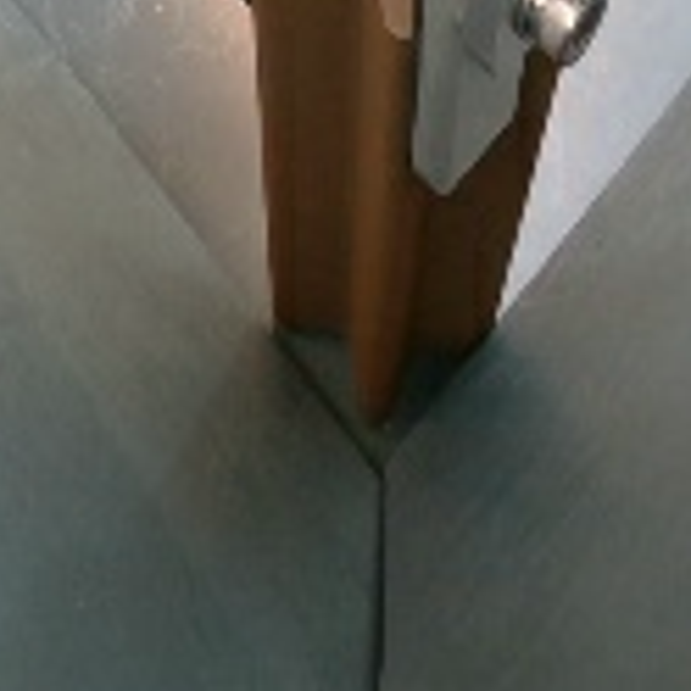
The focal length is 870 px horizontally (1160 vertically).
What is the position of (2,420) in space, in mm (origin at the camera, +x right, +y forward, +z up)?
(-56, 142, -9)

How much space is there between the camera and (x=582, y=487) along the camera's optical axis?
153 millimetres

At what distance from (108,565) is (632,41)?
190 millimetres

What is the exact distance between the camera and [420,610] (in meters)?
0.157

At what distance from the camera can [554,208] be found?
0.231m

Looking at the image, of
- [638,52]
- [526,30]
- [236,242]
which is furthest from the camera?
[638,52]

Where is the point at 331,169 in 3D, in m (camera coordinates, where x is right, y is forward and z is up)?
(-0.003, 0.163, 0.025)

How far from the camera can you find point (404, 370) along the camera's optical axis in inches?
7.79

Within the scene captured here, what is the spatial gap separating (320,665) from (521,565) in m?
0.035

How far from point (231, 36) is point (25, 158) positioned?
3.14 inches

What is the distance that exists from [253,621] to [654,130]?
5.86 inches

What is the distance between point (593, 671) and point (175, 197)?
5.85 inches

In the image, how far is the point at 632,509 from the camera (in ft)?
0.462

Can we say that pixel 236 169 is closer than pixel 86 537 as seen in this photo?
No

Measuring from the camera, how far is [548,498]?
0.509 ft

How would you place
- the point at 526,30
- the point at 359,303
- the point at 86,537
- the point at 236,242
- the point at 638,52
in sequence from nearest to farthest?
1. the point at 526,30
2. the point at 86,537
3. the point at 359,303
4. the point at 236,242
5. the point at 638,52

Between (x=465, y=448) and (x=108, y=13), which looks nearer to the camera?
(x=465, y=448)

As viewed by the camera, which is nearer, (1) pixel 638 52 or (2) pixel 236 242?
(2) pixel 236 242

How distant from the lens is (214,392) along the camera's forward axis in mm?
180

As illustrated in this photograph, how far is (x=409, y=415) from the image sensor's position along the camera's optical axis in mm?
205

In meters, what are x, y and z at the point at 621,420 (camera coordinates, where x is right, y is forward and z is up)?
(0.049, 0.158, -0.010)

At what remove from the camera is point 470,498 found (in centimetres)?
17.0

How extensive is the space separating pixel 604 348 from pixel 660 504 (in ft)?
0.137
